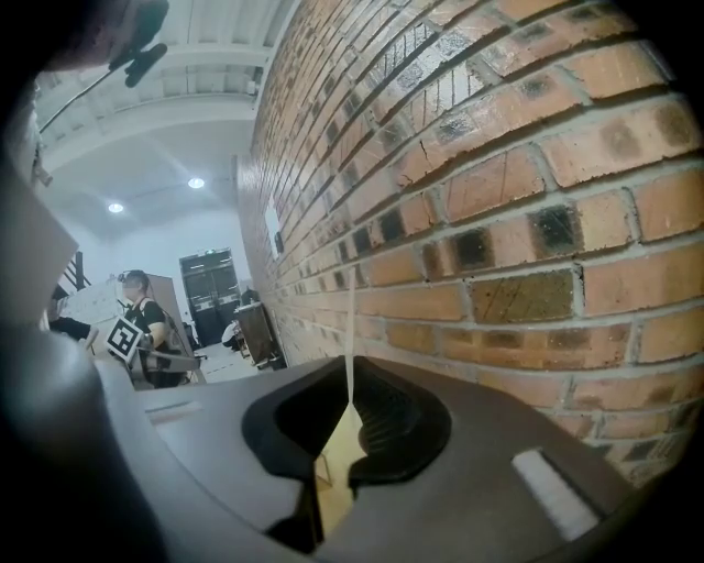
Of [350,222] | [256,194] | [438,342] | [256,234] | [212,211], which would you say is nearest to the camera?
[438,342]

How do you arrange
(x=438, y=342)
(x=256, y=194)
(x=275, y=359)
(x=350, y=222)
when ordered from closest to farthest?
(x=438, y=342), (x=350, y=222), (x=256, y=194), (x=275, y=359)

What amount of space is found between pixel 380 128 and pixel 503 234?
8.89 inches

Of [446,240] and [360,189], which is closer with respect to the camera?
[446,240]

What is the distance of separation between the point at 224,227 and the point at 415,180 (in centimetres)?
602.7

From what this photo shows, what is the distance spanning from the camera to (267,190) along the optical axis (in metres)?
0.803

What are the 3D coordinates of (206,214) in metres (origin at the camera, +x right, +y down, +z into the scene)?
(-4.541, -1.930, 4.000)

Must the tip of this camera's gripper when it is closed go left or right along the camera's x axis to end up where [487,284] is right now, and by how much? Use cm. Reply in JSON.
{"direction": "right", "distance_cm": 15.6}

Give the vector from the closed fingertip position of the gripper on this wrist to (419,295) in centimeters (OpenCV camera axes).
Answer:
(10.5, -2.6, 12.5)

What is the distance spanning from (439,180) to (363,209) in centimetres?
14.0

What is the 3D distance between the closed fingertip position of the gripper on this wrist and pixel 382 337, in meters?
0.238

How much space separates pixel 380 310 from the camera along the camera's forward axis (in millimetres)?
310

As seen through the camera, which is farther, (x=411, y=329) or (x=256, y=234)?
(x=256, y=234)

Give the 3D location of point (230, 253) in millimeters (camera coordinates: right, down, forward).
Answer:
(-3843, -741, 4530)

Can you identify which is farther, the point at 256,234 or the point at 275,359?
the point at 275,359

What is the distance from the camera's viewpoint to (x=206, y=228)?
402.4cm

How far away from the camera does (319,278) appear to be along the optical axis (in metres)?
0.500

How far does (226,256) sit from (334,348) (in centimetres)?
557.9

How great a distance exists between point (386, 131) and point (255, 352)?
118.24 inches

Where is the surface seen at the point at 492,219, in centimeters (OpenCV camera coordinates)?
(14.2, -5.9, 13.4)

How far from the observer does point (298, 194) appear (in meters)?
0.484

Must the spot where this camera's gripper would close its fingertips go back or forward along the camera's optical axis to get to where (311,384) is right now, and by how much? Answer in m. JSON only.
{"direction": "back", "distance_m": 0.035}

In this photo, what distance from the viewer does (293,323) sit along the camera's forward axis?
1027mm

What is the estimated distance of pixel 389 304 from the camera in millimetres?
286

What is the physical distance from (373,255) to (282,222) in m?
0.568

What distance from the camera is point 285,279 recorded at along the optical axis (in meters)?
0.875

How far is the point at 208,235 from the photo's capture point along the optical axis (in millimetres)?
4071
